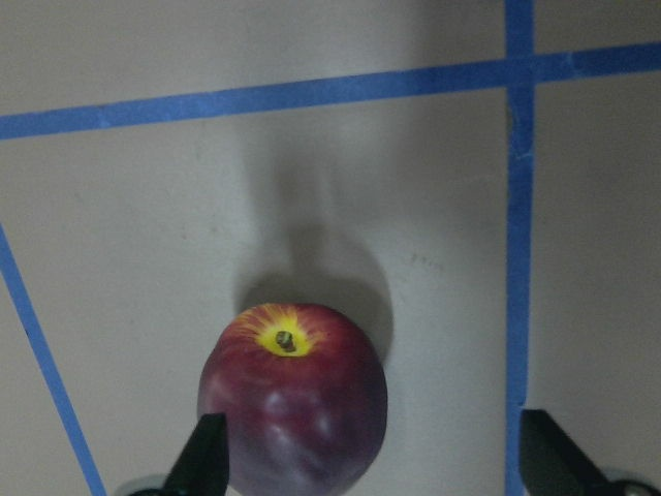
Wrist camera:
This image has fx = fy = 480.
Before grasping the maroon apple near [291, 398], what lateral and vertical alignment move is needed (cm)? Tell me briefly.
Jog 2.8 centimetres to the left and 0.2 centimetres up.
Quick one: depth of the maroon apple near [291, 398] (cm)? Tell me briefly.
Roughly 17.4 centimetres from the viewpoint.
